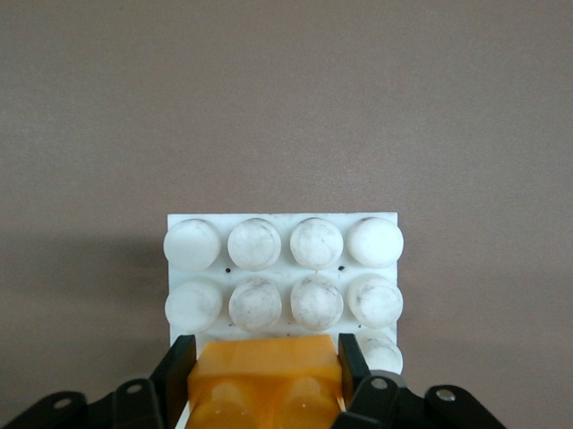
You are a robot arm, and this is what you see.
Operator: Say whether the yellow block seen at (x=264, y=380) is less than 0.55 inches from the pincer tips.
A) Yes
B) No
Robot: B
